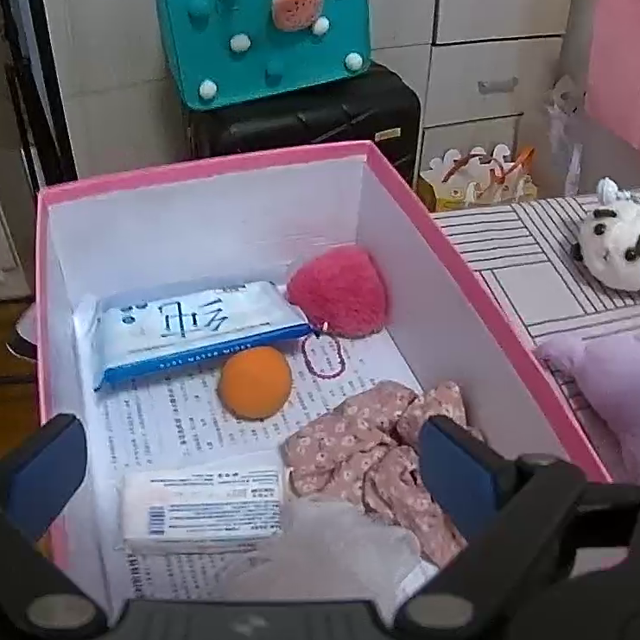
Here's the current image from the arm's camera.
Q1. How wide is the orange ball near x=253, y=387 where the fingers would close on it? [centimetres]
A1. 4.1 centimetres

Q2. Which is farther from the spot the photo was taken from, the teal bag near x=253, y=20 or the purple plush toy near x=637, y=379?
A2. the teal bag

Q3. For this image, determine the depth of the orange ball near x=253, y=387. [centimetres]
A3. 35.0 centimetres

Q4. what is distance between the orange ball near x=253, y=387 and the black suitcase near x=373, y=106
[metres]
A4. 0.703 metres

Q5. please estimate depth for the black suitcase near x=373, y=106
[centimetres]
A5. 94.8 centimetres

